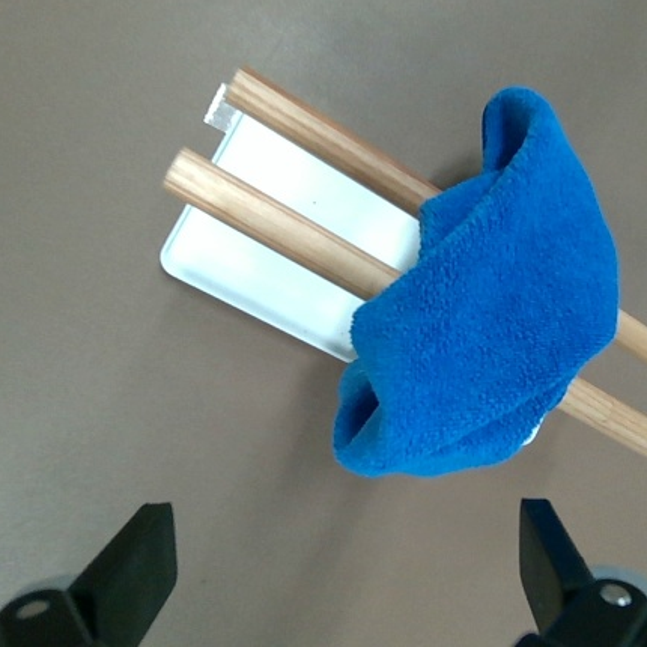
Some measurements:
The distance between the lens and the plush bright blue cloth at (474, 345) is 17.7 cm.
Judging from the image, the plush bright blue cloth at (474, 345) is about 12.8 cm long.
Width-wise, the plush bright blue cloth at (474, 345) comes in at 6.1 cm.
